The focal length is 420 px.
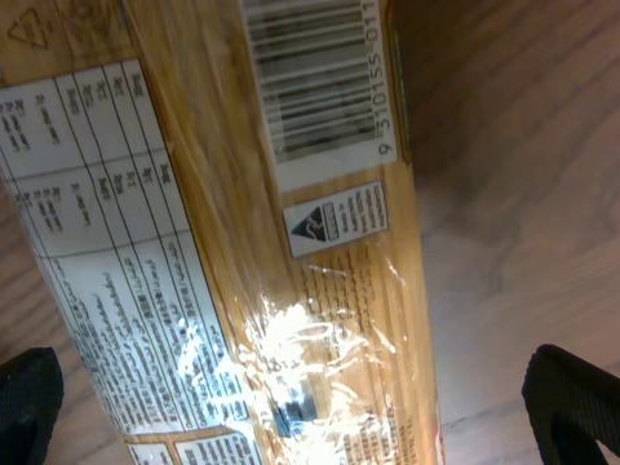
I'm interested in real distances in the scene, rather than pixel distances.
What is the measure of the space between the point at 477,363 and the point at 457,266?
0.037 meters

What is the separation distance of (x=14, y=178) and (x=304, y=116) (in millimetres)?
56

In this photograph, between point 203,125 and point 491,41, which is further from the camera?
point 491,41

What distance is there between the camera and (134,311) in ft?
0.281

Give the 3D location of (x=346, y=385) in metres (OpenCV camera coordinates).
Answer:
(0.009, 0.037, 0.101)

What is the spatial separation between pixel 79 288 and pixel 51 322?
0.047 metres

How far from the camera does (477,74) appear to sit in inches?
4.18

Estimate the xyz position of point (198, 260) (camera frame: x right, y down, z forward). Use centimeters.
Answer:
(-2.2, 0.6, 8.3)

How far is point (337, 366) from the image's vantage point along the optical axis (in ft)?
0.322

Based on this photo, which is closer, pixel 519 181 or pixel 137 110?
pixel 137 110

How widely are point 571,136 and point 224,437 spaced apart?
0.119m

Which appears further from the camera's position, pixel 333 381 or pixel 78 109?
pixel 333 381

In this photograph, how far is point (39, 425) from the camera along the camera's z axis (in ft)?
0.283

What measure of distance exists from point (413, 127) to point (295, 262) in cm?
5.1

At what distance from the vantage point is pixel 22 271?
11.3 centimetres

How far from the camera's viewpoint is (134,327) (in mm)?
87

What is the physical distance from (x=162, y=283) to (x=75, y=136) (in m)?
0.032

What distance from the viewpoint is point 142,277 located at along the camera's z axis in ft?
0.273

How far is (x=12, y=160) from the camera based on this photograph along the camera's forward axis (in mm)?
76

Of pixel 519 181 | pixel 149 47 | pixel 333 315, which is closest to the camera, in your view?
pixel 149 47

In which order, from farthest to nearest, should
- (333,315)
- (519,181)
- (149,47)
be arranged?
(519,181), (333,315), (149,47)

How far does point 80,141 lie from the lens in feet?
0.241

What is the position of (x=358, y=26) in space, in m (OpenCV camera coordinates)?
(0.009, -0.037, 0.076)
